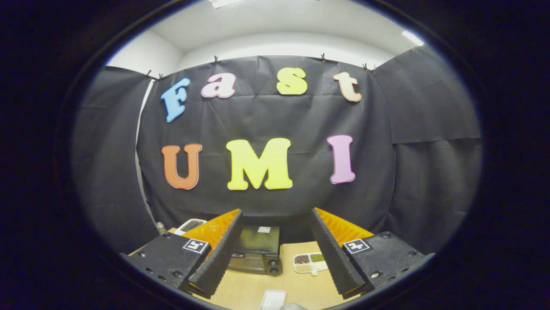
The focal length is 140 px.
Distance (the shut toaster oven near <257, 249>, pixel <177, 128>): 85 centimeters.
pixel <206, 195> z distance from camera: 67 centimeters.
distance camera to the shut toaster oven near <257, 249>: 36 centimeters.
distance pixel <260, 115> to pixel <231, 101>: 20 centimeters.
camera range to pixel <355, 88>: 74 centimeters.
